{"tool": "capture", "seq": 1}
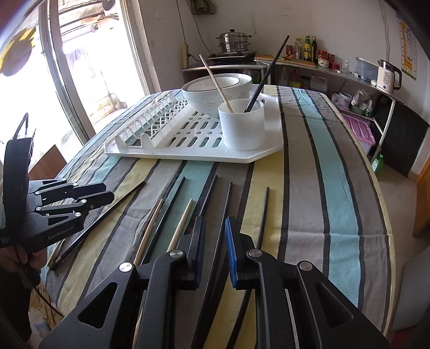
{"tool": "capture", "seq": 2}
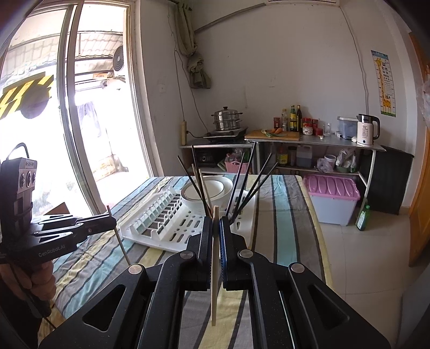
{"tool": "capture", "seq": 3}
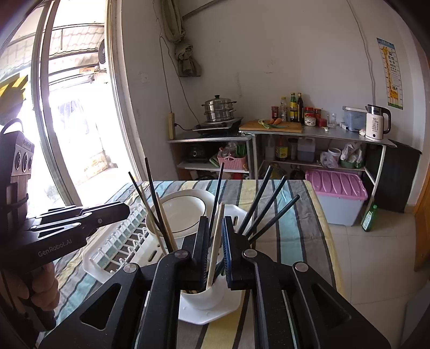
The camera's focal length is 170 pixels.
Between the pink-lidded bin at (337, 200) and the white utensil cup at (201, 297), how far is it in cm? 117.8
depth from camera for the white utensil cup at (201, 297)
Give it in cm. 17.8
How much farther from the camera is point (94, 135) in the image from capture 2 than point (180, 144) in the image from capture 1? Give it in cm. 187.8
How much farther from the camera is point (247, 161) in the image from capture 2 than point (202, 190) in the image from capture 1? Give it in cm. 115.1
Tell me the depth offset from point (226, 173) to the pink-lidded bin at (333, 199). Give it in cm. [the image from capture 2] -44.6
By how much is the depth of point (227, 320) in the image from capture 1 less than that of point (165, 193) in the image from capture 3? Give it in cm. 44.6
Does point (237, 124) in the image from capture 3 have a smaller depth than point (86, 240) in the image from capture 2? No.
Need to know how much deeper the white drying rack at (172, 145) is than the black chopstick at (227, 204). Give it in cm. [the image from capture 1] 9.4
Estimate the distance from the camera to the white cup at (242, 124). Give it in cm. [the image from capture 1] 21.0
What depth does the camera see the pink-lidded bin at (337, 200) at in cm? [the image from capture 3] 93.5
